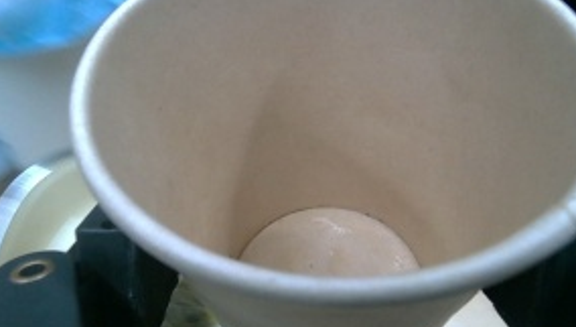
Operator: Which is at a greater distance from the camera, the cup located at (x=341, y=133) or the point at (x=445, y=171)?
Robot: The cup located at (x=341, y=133)
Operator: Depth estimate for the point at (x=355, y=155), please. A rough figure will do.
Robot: 13 centimeters
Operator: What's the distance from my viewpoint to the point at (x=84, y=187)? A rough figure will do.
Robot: 20 centimeters
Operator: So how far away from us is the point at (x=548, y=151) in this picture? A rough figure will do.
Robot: 7 centimeters
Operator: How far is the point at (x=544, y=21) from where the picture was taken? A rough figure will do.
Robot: 7 centimeters
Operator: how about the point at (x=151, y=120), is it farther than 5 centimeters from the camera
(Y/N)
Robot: Y
